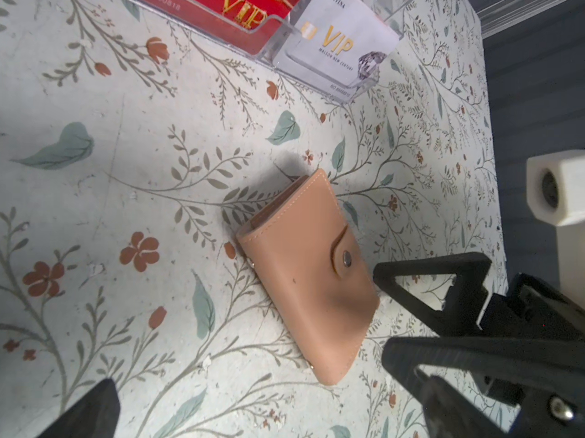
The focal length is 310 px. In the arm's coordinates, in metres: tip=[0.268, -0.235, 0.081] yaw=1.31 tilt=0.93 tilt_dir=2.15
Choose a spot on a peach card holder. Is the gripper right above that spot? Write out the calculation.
Peach card holder: pixel (297, 242)
Where the gripper would land: (168, 357)
Error right in the image ≈ 0.061 m
Error up in the image ≈ 0.051 m
Image right, in the arm's axes = (cos(yaw), sin(yaw)) = (cos(1.31), sin(1.31)) = (0.258, 0.966)
Image up, in the arm's axes = (-sin(yaw), cos(yaw)) = (-0.966, 0.258)
Move = error right × image right + error up × image up = 0.061 × (0.258, 0.966) + 0.051 × (-0.966, 0.258) = (-0.034, 0.072) m
Goal = tip + move = (0.268, -0.235) + (-0.034, 0.072) = (0.234, -0.163) m
Length of the move = √((-0.034)² + 0.072²) = 0.080 m
Lined up (within 0.02 m)? 0.080 ≥ 0.02, so no
